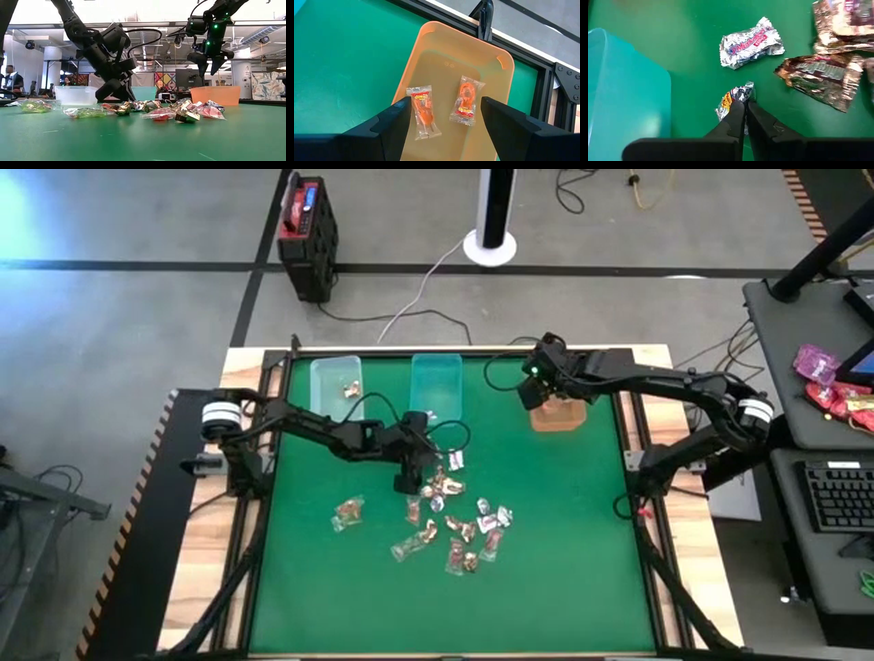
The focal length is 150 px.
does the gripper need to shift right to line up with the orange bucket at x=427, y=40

no

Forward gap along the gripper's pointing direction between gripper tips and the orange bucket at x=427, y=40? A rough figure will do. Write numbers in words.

twelve centimetres

